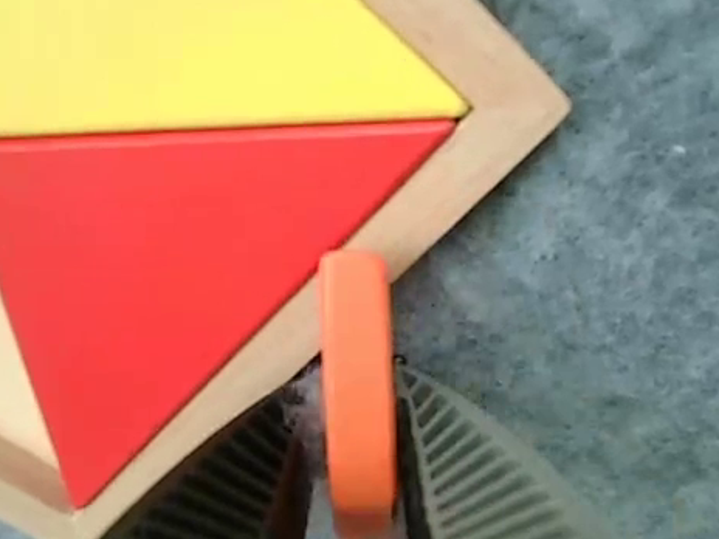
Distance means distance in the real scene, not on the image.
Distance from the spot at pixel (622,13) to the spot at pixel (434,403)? roughly 6.3 centimetres
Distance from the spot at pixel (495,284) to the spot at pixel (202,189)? roughly 4.8 centimetres
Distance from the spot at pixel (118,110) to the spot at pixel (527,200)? roughly 6.0 centimetres
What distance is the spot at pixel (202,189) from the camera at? roughly 9.8 centimetres
